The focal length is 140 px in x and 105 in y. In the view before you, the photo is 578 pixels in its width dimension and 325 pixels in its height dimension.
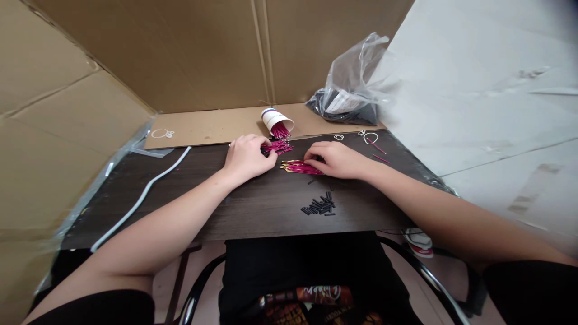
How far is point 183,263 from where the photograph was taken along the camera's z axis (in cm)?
77.2

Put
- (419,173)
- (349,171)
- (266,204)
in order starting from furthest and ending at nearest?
1. (419,173)
2. (266,204)
3. (349,171)

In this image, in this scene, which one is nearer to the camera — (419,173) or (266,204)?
(266,204)

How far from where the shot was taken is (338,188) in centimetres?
31.8

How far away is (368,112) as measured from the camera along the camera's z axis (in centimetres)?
39.3

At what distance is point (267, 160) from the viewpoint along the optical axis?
1.024 feet

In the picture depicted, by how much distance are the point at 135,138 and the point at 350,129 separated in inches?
26.09

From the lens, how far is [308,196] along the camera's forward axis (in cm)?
30.6

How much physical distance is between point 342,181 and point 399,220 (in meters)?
0.139

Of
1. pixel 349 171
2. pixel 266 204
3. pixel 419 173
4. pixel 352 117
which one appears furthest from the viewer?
pixel 352 117

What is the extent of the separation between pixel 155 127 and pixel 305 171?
0.492 m

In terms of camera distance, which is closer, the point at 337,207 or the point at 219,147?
the point at 337,207

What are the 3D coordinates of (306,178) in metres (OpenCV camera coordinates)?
(0.054, 0.046, 0.337)

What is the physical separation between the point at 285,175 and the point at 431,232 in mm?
292

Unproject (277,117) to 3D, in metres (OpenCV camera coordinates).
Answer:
(-0.015, -0.157, 0.368)

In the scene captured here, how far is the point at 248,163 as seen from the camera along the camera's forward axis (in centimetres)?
27.5

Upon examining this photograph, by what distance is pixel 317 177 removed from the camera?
0.339m

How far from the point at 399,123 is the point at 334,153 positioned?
263mm

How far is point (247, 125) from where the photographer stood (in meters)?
0.442

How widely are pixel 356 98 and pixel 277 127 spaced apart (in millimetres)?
207

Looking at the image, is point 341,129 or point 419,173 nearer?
point 419,173

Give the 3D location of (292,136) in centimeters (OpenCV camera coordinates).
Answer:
(2.6, -10.1, 41.3)

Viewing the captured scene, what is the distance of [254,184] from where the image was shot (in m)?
0.336
